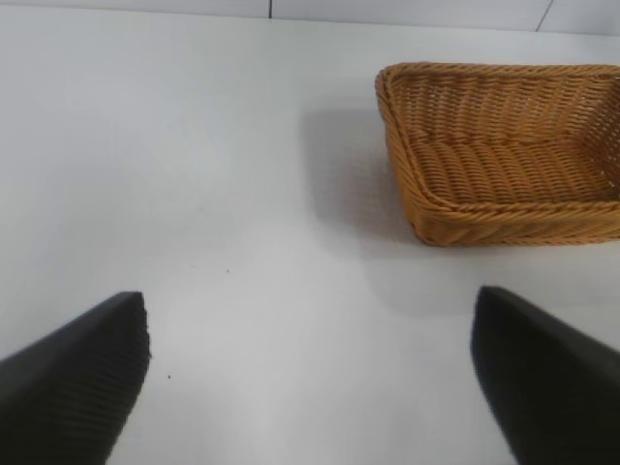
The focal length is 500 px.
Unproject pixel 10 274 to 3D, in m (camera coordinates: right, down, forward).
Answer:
(-0.241, 0.043, 0.397)

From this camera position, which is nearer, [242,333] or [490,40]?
[242,333]

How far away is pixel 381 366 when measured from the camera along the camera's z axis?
38.7 centimetres

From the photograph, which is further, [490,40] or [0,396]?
[490,40]

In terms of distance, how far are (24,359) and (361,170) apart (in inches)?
17.50

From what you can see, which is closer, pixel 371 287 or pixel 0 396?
pixel 0 396

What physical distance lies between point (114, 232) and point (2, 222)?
3.63 inches

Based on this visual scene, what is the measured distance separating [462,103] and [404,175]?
163mm

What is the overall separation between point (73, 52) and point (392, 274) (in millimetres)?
441

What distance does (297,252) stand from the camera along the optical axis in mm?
442

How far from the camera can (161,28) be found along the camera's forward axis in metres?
0.623

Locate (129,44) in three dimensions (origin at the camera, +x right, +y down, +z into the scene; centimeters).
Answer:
(-22.2, -20.8, 59.8)

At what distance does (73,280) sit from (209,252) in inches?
4.25

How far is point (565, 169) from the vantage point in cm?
53.1

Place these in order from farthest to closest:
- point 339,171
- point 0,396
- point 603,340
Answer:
point 339,171 > point 603,340 > point 0,396

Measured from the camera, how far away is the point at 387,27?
68.9 centimetres

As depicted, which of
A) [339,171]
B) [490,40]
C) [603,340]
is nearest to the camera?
[603,340]

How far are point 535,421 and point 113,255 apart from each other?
0.390 m

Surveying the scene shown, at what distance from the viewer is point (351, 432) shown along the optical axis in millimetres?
354

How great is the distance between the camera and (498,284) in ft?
1.467

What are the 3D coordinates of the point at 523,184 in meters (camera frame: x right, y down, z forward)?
(0.211, -0.035, 0.510)

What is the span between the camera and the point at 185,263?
42.2 centimetres

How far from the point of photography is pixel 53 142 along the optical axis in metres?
0.488
